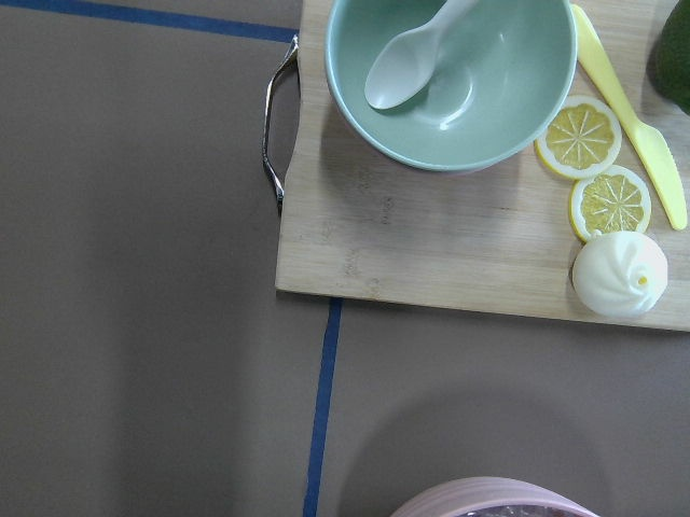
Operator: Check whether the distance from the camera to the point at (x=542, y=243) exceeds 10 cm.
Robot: Yes
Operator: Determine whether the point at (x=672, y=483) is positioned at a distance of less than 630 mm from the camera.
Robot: Yes
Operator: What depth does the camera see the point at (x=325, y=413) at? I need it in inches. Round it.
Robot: 14 in
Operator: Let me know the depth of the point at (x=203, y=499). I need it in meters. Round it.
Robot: 0.35 m
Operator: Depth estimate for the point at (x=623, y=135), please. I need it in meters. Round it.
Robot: 0.35 m
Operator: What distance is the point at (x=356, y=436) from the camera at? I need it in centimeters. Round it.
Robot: 35 cm
